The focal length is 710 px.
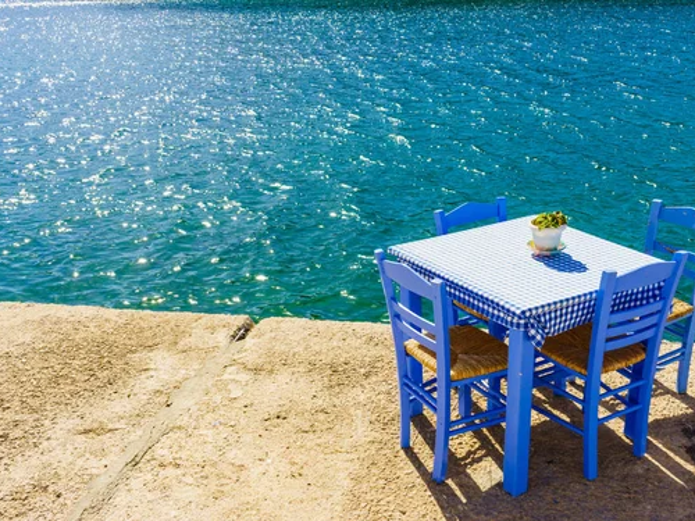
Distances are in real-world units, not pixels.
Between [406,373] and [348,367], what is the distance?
1.33m

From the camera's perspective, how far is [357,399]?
595 centimetres

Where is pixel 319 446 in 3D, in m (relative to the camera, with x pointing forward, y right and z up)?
(5.38, -0.21, -1.40)

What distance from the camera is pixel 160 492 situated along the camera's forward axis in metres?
5.02

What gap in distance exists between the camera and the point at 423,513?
4.64 metres

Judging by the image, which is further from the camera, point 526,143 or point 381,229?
point 526,143

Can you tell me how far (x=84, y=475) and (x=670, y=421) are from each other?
4424 mm

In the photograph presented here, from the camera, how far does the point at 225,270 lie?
37.4 feet

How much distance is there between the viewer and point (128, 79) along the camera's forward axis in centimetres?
2811

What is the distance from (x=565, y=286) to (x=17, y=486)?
4.13 metres

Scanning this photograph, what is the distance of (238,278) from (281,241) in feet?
4.90

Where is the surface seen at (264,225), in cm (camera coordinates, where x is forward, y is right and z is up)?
(1297, -149, 63)

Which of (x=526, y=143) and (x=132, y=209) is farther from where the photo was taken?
(x=526, y=143)

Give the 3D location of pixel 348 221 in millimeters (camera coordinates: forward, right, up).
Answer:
(13127, 15, 717)

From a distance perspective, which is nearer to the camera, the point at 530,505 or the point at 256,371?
the point at 530,505

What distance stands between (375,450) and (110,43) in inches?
1542

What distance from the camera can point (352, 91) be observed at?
79.0ft

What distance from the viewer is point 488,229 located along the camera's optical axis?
19.5 ft

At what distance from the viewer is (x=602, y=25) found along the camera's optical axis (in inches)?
1406

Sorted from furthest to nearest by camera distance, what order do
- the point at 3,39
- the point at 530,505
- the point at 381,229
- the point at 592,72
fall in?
the point at 3,39
the point at 592,72
the point at 381,229
the point at 530,505

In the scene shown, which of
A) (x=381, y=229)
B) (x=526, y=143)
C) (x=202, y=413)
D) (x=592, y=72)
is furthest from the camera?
(x=592, y=72)

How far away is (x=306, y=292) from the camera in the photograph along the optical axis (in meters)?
10.7

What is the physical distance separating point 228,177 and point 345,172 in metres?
2.55
